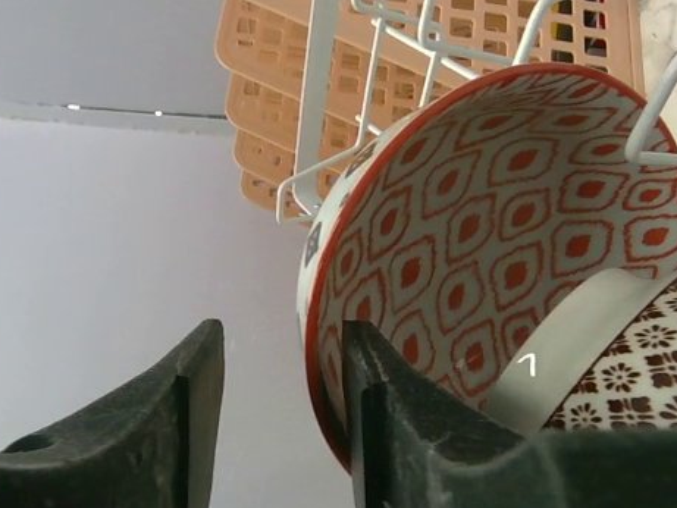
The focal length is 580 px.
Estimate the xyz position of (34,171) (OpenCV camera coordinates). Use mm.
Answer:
(-352, -96, 650)

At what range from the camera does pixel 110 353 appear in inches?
23.22

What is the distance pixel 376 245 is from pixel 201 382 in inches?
2.46

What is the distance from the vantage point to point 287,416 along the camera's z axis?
1.910 ft

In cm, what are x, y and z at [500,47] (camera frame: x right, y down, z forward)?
(9.7, -12.4, 35.4)

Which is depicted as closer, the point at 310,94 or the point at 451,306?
the point at 451,306

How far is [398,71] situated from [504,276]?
0.943 feet

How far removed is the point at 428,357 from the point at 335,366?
43 millimetres

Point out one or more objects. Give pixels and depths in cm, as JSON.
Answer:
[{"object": "reddish-pink patterned bowl", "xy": [498, 228], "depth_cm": 17.7}]

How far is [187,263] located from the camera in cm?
62.6

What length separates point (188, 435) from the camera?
0.324 ft

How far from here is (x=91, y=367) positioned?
0.583 metres

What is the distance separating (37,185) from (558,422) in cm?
67.1

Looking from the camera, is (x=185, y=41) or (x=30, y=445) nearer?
(x=30, y=445)

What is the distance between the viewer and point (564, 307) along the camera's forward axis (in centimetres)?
12.5

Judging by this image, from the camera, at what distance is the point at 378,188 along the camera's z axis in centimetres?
14.8

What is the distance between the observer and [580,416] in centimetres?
10.2

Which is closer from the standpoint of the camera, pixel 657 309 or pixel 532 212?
pixel 657 309
